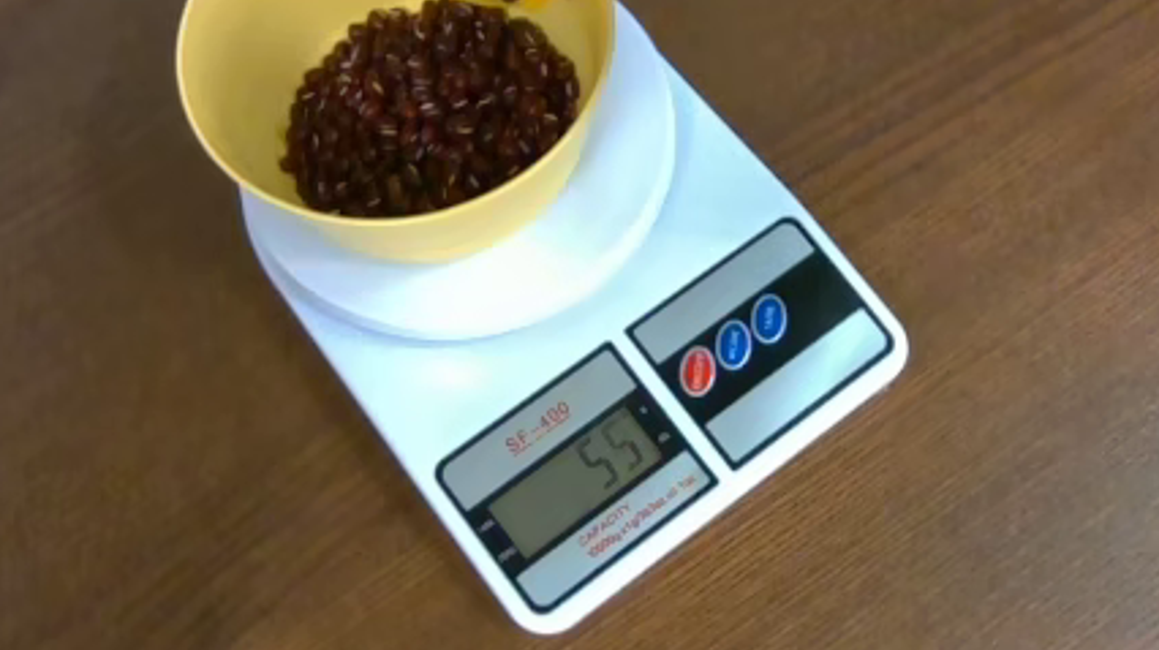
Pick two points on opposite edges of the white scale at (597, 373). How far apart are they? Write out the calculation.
Physical size ~ 15.0 cm
Opposite edges: (382, 431), (750, 155)
Size in pixels = sqrt((750 - 382)**2 + (431 - 155)**2) = 460 px
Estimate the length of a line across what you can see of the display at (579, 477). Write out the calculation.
Physical size ~ 5.1 cm
Opposite edges: (507, 531), (643, 431)
Size in pixels = sqrt((643 - 507)**2 + (531 - 431)**2) = 169 px
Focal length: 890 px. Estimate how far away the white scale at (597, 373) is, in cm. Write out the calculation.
Depth = focal length * physical size / size in pixels = 890 * 15.0 / 460 = 29.0 cm
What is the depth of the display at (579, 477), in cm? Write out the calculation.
Depth = focal length * physical size / size in pixels = 890 * 5.1 / 169 = 26.9 cm
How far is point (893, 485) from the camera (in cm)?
28.5
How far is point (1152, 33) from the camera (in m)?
0.332
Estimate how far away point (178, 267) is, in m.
0.316
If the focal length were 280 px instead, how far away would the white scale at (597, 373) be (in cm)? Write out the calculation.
Depth = focal length * physical size / size in pixels = 280 * 15.0 / 460 = 9.1 cm
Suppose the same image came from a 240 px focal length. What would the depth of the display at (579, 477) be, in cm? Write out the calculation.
Depth = focal length * physical size / size in pixels = 240 * 5.1 / 169 = 7.2 cm
